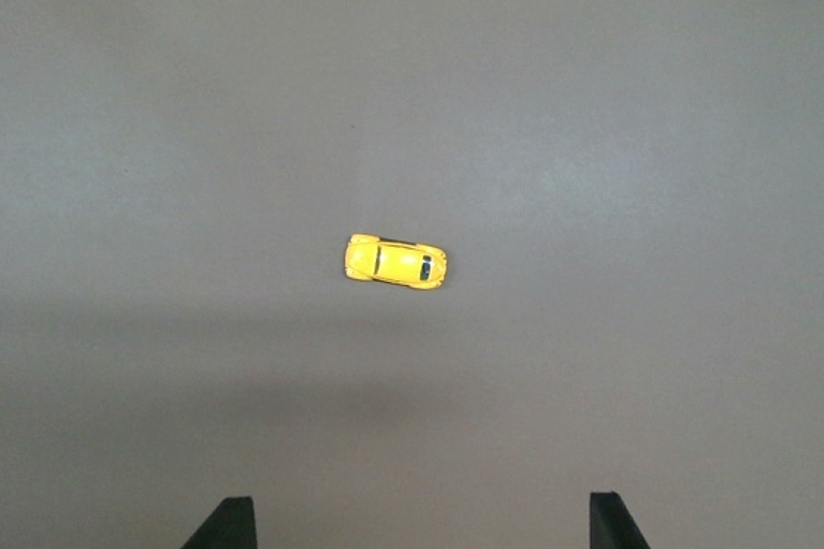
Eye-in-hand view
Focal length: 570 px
Question: Does the end effector need a leftward or rightward shift to align with the yellow beetle car?
Answer: left

Question: you need to point at the yellow beetle car - up or down in your camera picture?
Answer: up

Question: Is the yellow beetle car beyond where the jaws end up after a 560 mm advance along their pointing direction?
Answer: no

